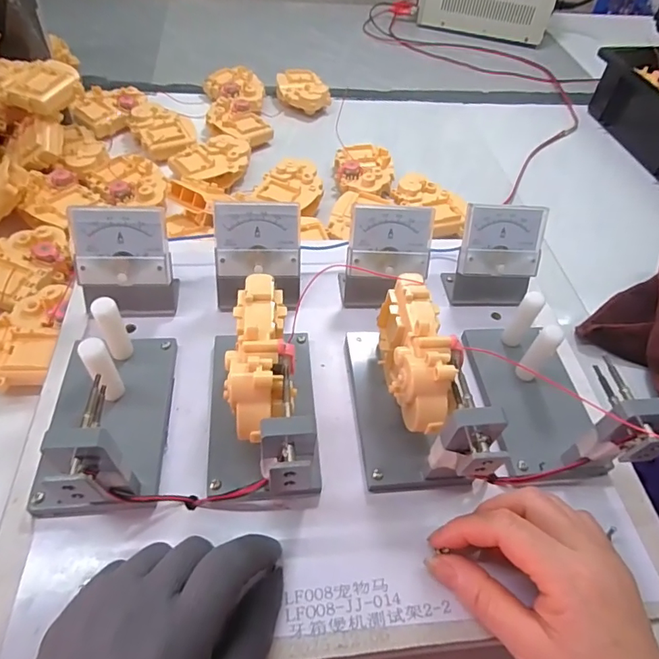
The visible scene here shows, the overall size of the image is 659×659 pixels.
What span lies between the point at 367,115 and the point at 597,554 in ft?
2.161

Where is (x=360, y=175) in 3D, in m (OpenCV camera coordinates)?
(0.037, -0.186, 0.573)

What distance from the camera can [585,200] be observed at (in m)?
0.649

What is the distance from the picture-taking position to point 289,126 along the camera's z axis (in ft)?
2.260

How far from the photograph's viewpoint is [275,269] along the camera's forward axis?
35.7 centimetres

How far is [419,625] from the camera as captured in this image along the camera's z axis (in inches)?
10.05

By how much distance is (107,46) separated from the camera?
770 mm

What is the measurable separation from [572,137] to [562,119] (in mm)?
47

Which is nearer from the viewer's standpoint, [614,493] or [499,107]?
[614,493]

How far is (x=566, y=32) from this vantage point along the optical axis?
3.332ft

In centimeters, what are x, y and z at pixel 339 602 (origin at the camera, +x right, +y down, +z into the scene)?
(0.5, 14.9, 25.8)

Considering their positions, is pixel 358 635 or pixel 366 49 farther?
pixel 366 49

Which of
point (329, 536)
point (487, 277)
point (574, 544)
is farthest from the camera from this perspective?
point (487, 277)

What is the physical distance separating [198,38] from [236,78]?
0.676 feet

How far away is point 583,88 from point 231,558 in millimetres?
948

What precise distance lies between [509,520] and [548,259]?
1.293 ft

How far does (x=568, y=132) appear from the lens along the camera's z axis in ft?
2.432

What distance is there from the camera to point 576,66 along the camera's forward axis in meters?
0.908

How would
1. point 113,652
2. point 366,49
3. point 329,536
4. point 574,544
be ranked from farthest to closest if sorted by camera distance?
point 366,49, point 329,536, point 574,544, point 113,652

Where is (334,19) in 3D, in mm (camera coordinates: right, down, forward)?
(10, -604, 924)

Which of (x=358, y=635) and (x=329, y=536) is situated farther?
(x=329, y=536)

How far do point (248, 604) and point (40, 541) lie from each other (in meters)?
0.123

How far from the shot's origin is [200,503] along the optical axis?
28.3 centimetres
